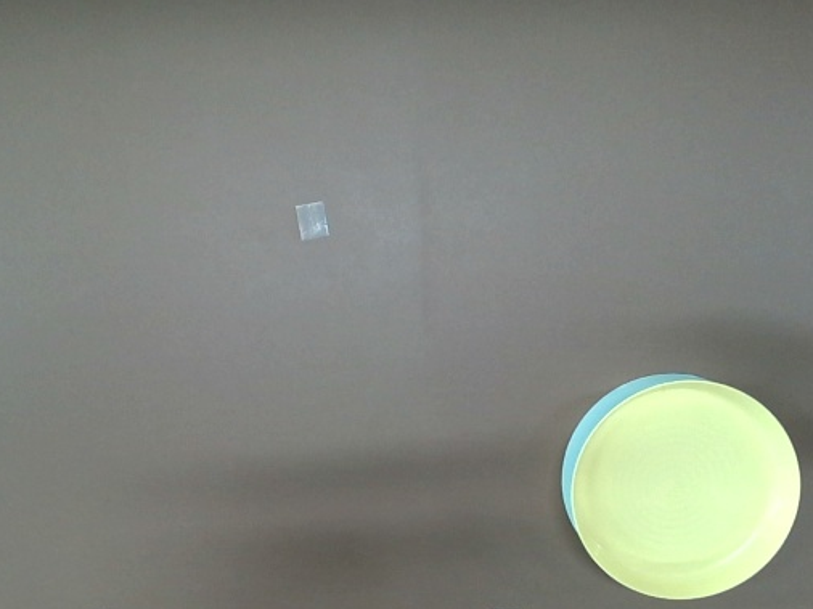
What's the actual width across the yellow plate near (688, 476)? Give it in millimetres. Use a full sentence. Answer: The width of the yellow plate near (688, 476) is 184 millimetres.
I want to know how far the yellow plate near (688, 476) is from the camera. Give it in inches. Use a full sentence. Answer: The yellow plate near (688, 476) lies at roughly 20.5 inches from the camera.
